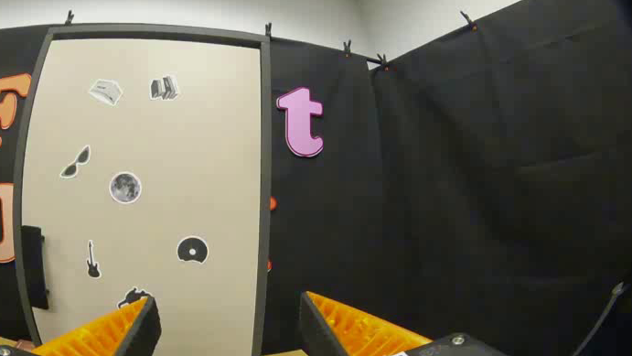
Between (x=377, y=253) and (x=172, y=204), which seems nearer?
(x=172, y=204)

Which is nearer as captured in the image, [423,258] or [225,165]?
[225,165]

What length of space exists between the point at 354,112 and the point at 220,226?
0.965 metres

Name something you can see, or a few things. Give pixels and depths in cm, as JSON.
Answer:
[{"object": "black handle", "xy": [34, 267], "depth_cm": 23.0}, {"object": "cabinet", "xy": [148, 214], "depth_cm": 33.4}]

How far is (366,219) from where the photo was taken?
116.9 centimetres

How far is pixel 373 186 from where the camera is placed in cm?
120.2

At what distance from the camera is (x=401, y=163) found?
3.909ft

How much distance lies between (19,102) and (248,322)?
3.353 ft

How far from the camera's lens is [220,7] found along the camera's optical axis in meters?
1.413

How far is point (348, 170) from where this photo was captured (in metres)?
1.157

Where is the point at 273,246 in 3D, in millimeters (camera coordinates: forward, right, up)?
(990, -137, -271)

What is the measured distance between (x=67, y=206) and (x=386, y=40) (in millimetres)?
2100

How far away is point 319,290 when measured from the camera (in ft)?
3.465

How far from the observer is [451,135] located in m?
1.020

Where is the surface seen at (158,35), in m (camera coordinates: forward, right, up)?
(0.363, -0.232, 0.261)

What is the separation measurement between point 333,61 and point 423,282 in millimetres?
1085

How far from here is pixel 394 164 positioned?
1211 millimetres

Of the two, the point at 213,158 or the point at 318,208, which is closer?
the point at 213,158
